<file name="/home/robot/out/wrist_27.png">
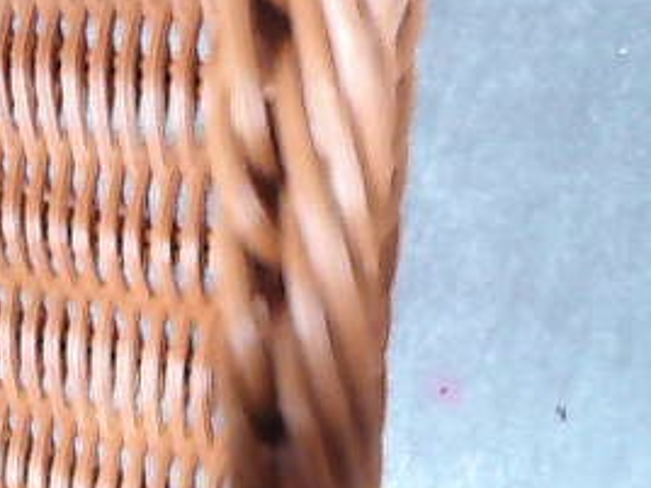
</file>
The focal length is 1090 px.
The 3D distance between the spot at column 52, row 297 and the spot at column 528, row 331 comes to 19.2 centimeters.
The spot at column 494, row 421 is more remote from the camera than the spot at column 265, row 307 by 25.2 centimeters.
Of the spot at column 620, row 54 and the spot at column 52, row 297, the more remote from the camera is the spot at column 620, row 54.
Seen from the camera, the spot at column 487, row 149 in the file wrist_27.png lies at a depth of 35.8 centimeters.
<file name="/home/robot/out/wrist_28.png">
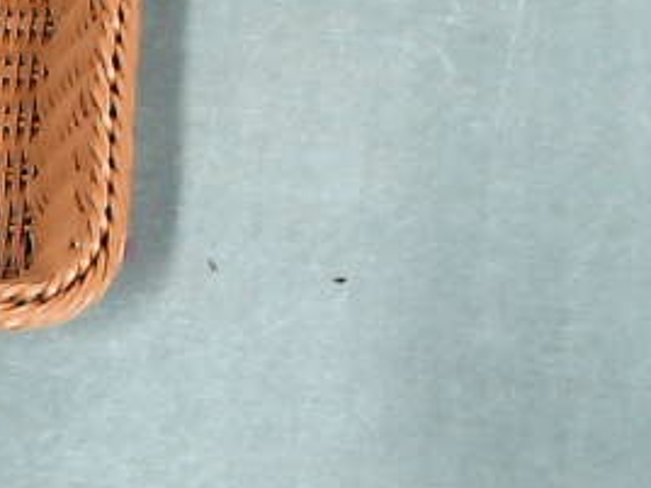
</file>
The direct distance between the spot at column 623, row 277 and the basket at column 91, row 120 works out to 24.3 centimeters.
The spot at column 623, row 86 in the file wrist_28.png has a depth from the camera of 53.4 centimeters.
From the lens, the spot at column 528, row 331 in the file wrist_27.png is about 34.7 centimeters away.
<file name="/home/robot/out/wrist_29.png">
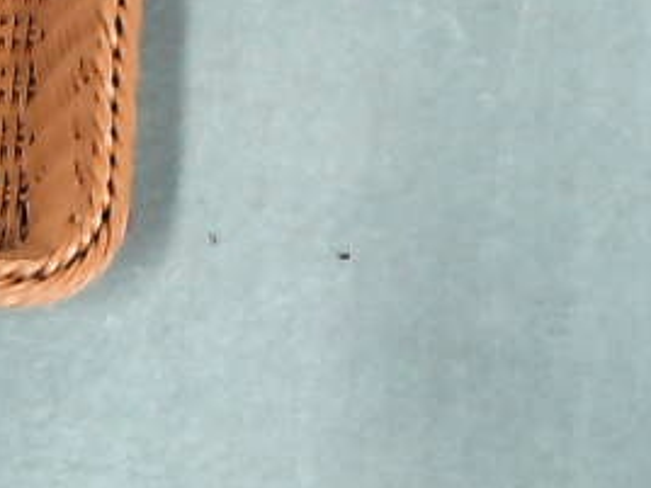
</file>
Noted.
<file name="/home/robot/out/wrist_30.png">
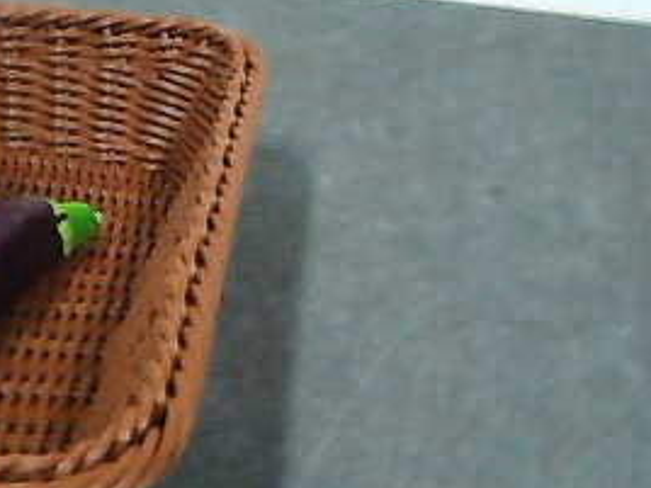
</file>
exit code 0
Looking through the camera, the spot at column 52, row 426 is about 31.2 centimeters away.
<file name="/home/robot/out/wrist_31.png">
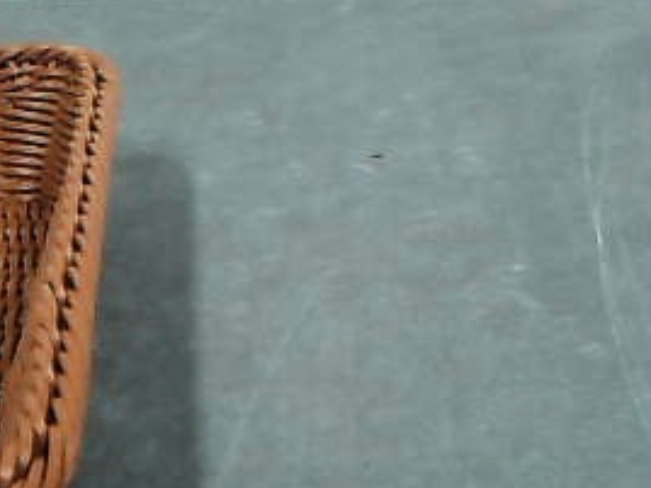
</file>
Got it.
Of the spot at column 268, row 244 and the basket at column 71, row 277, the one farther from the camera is the spot at column 268, row 244.
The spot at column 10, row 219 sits 43.9 centimeters from the camera.
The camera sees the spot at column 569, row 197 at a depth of 45.9 centimeters.
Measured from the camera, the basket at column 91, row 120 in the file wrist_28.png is 39.2 centimeters away.
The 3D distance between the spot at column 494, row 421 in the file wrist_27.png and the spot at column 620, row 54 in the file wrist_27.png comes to 12.1 centimeters.
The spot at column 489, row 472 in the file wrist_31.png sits 31.3 centimeters from the camera.
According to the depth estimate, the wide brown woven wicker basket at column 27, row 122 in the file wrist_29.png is 41.9 centimeters from the camera.
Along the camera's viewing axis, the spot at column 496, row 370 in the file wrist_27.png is 34.8 centimeters out.
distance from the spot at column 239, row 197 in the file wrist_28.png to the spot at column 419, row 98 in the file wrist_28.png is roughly 10.1 centimeters
